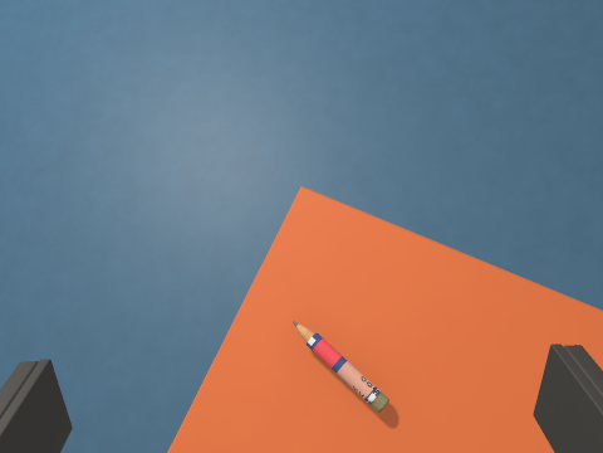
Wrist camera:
Q: How much more distant from the viewpoint is point (x=111, y=356) than the marker near (x=343, y=369)?
A: 93 centimetres more distance.
Q: What's the range from the camera to point (x=294, y=73)?
A: Roughly 151 centimetres from the viewpoint.
Q: How far is point (x=552, y=4) from me, looking through this camera?
A: Estimated at 148 centimetres.
Q: Is the camera closer to point (x=176, y=116) than to point (x=163, y=344)? Reply YES or NO.
A: NO
